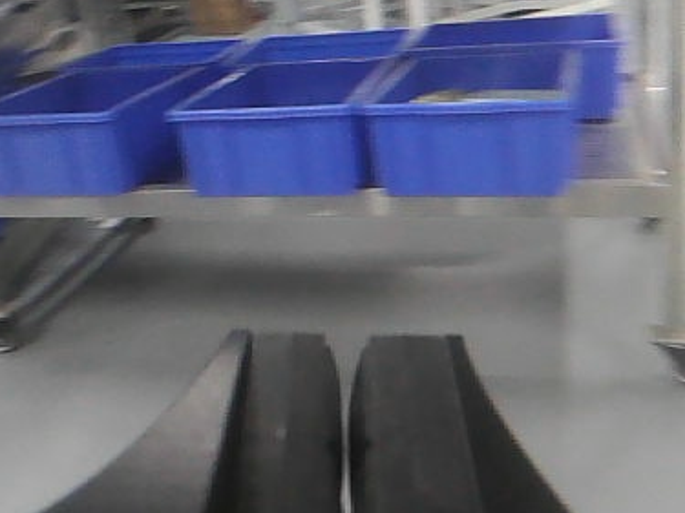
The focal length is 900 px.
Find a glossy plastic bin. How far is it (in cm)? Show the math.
Position in the image: (273, 132)
Endpoints: (180, 132), (361, 127)
Size in pixels = √((361 - 180)² + (132 - 127)²) = 181 px
True size ≈ 34.3 cm
Depth = focal length × true size / size in pixels = 900 × 34.3 / 181 = 170.6 cm
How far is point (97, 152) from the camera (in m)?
1.771
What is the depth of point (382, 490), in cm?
8.3
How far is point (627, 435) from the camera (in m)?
1.594
